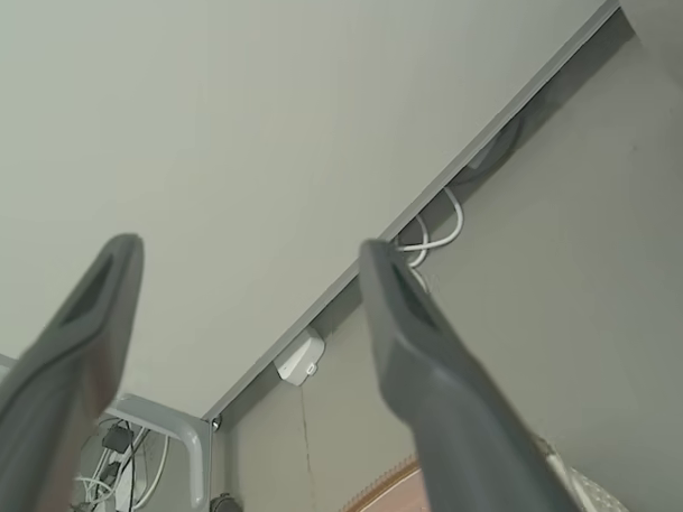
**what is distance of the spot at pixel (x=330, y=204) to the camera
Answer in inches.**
30.4in from the camera.

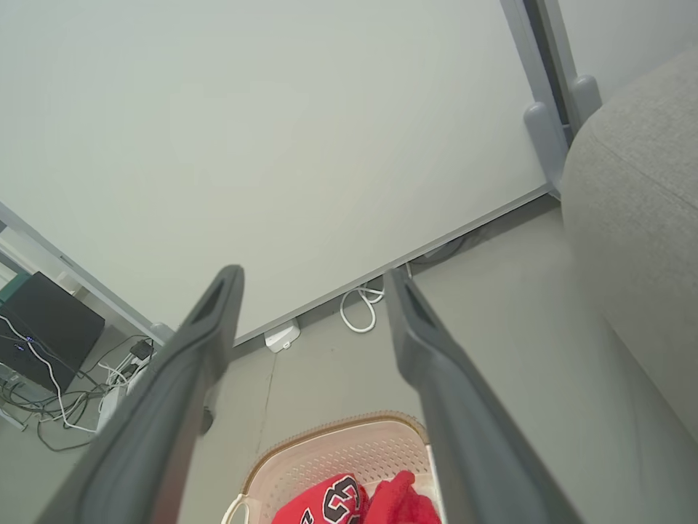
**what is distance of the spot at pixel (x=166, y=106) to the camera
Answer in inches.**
22.5in from the camera.

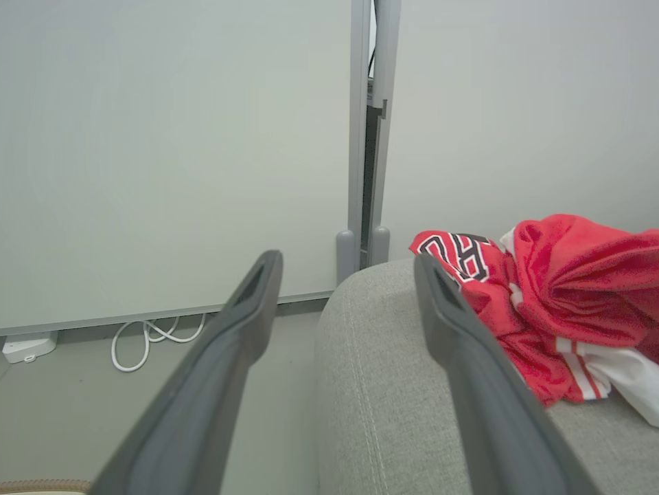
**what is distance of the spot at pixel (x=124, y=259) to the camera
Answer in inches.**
26.3in from the camera.

